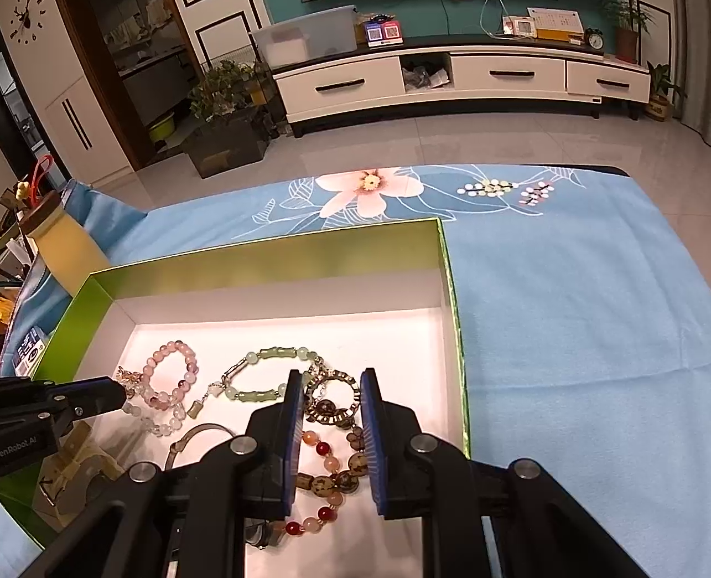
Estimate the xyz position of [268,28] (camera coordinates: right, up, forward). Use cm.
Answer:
(-37.9, 121.0, 120.0)

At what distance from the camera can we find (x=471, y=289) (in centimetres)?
22.8

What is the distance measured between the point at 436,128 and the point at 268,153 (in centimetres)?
83.7

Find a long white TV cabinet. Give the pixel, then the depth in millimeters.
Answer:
(457, 80), 1329 millimeters

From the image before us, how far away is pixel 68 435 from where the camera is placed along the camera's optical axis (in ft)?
0.453

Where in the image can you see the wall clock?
[28, 16]

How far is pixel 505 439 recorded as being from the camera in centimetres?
15.6

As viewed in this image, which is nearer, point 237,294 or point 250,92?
point 237,294

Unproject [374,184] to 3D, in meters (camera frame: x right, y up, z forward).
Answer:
(0.020, 0.106, 0.337)

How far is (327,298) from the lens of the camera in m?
0.219

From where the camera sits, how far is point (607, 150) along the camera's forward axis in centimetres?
113.1

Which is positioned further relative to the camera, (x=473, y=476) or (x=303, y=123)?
(x=303, y=123)

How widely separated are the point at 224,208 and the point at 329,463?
1.027 feet

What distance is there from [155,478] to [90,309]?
237 mm

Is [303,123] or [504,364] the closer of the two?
[504,364]

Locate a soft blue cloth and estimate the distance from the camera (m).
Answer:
(590, 320), 0.188 m

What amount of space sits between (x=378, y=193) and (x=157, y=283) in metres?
0.220

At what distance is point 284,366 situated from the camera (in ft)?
0.700

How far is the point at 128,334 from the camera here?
0.259m

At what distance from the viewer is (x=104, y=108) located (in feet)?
5.569
